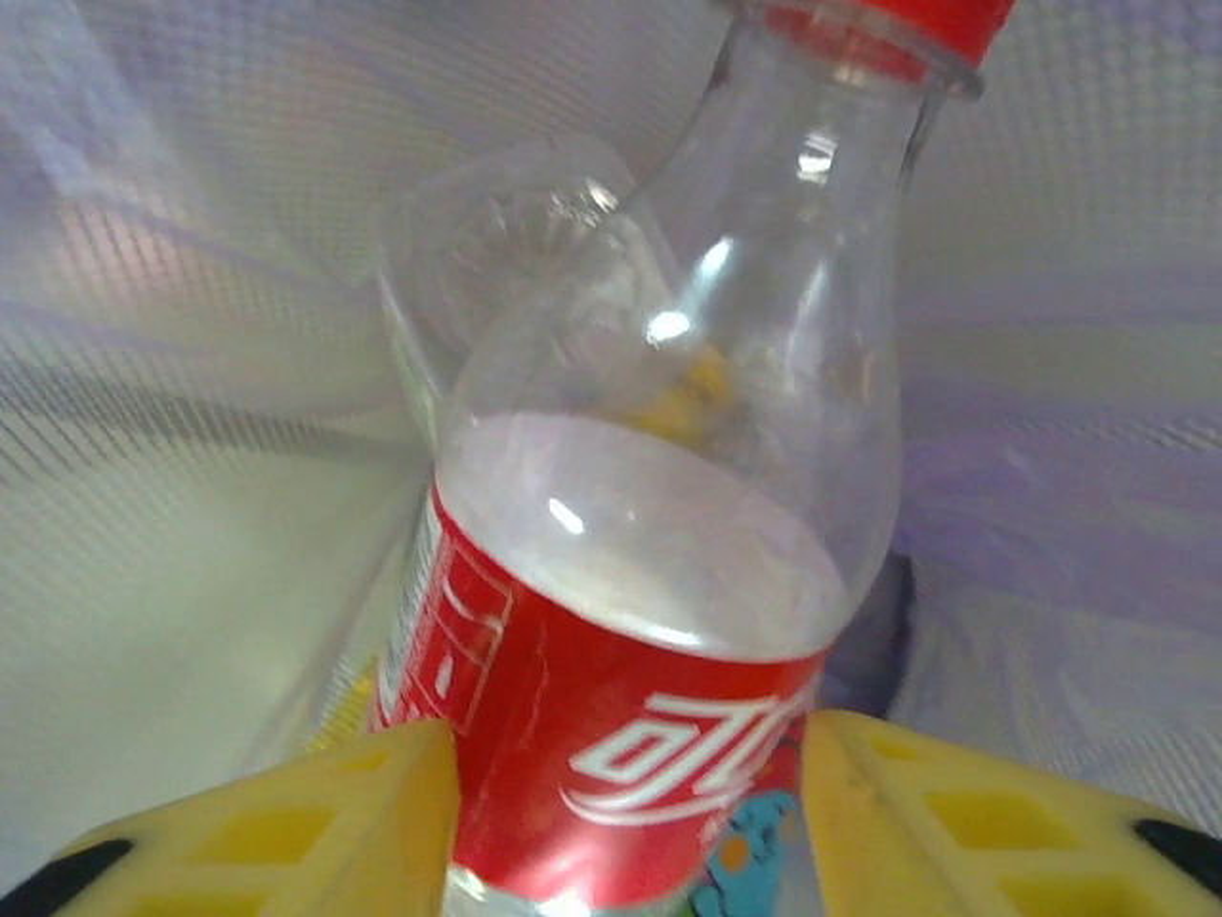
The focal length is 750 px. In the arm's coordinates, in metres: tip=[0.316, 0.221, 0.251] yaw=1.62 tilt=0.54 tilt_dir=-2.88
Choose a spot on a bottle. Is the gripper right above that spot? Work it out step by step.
Bottle: at (631, 597)
Where the gripper would land: (630, 751)
Offset right in the image ≈ 0.003 m
Offset up in the image ≈ 0.021 m
Image right, in the arm's axes = (cos(yaw), sin(yaw)) = (cos(1.62), sin(1.62)) = (-0.049, 0.999)
Image up, in the arm's axes = (-sin(yaw), cos(yaw)) = (-0.999, -0.049)
Move = offset right · image right + offset up · image up = 0.003 · (-0.049, 0.999) + 0.021 · (-0.999, -0.049) = (-0.021, 0.002) m
Goal = tip + move = (0.316, 0.221) + (-0.021, 0.002) = (0.295, 0.223) m
Distance to move = √((-0.021)² + 0.002²) = 0.021 m
Lined up (within 0.02 m)? 0.021 ≥ 0.02, so no
